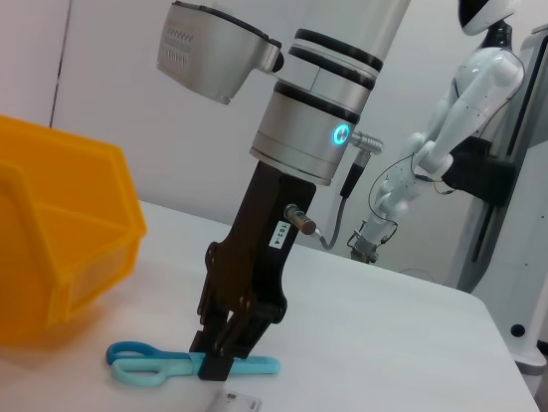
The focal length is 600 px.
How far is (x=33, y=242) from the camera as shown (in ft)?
1.15

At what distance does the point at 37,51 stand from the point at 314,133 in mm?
536

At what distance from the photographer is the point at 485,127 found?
6.451 feet

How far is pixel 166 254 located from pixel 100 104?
291 millimetres

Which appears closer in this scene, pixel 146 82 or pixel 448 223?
pixel 146 82

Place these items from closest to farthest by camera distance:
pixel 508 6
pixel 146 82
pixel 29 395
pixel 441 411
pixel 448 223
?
1. pixel 29 395
2. pixel 441 411
3. pixel 146 82
4. pixel 508 6
5. pixel 448 223

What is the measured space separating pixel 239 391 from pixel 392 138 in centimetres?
208.4

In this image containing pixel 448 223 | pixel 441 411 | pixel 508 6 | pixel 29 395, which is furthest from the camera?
pixel 448 223

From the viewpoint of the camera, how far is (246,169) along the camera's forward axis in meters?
0.81

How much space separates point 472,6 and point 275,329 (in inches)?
66.75

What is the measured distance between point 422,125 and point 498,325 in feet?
2.65

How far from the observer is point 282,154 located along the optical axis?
35.1cm

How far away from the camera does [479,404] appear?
0.47 m

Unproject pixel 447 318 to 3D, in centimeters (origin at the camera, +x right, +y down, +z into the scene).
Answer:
(18.0, 11.8, 64.0)

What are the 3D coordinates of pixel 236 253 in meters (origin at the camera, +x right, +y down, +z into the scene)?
(-0.024, 0.030, 0.379)

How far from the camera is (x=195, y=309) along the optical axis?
51.0 cm

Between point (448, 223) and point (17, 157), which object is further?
point (448, 223)

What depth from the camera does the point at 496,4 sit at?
1876mm

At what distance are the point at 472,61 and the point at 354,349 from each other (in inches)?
63.04

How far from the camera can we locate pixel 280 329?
1.676ft

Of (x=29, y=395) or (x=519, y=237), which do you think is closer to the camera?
(x=29, y=395)

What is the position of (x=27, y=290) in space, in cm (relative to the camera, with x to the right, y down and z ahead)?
(-14.7, 5.0, 36.1)

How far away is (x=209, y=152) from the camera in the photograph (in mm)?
809
